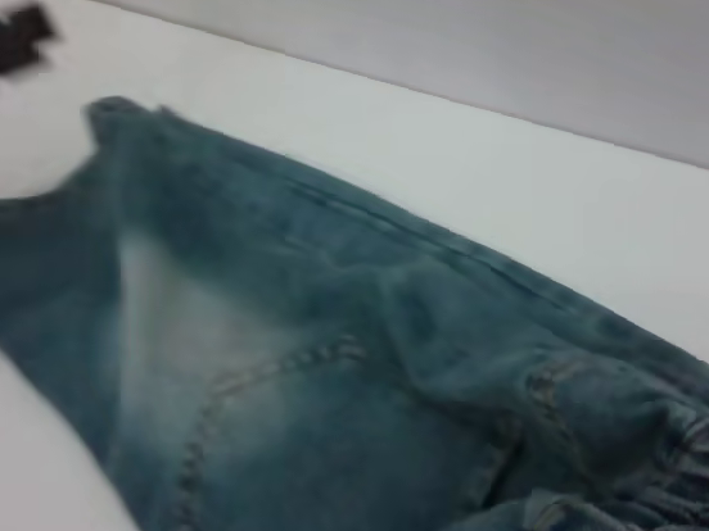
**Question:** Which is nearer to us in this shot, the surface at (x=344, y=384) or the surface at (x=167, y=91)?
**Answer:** The surface at (x=344, y=384)

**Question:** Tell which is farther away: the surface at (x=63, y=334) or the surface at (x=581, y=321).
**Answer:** The surface at (x=63, y=334)

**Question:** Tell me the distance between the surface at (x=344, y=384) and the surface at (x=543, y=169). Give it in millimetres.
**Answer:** 158 mm

